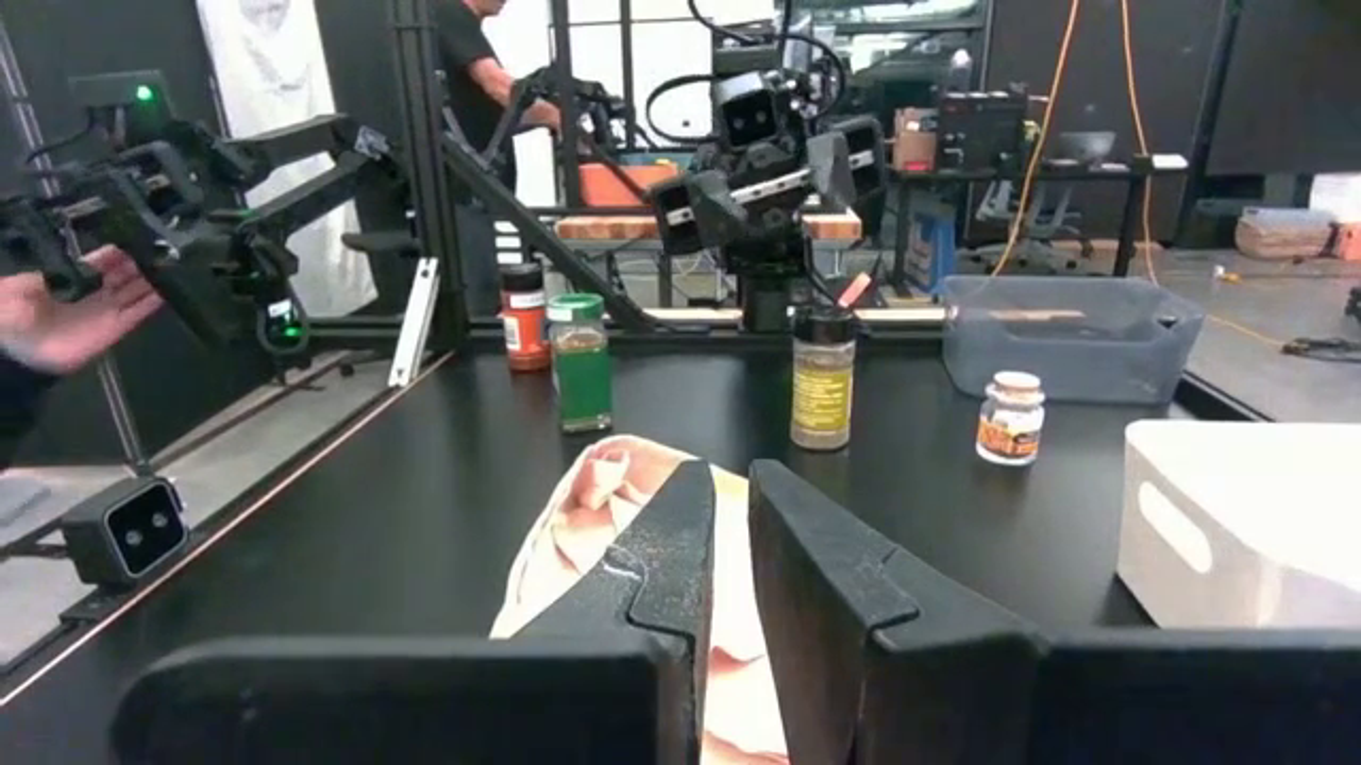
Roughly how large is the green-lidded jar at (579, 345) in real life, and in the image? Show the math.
Physical size ≈ 11.3 cm
Opposite edges: (573, 293), (589, 430)
Size in the image = √((589 - 573)² + (430 - 293)²) = 138 px
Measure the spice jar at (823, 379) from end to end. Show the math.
Physical size ≈ 10.7 cm
Opposite edges: (822, 449), (825, 309)
Size in the image = √((825 - 822)² + (449 - 309)²) = 140 px
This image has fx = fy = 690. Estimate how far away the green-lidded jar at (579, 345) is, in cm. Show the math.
Depth = focal length · physical size / size in the image = 690 · 11.3 / 138 = 56.5 cm
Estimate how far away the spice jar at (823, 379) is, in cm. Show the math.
Depth = focal length · physical size / size in the image = 690 · 10.7 / 140 = 52.7 cm
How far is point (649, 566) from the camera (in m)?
0.071
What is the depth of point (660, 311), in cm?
86.1
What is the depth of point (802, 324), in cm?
51.4
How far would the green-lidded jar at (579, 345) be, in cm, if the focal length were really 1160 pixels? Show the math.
Depth = focal length · physical size / size in the image = 1160 · 11.3 / 138 = 95.0 cm
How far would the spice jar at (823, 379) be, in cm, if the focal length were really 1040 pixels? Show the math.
Depth = focal length · physical size / size in the image = 1040 · 10.7 / 140 = 79.5 cm
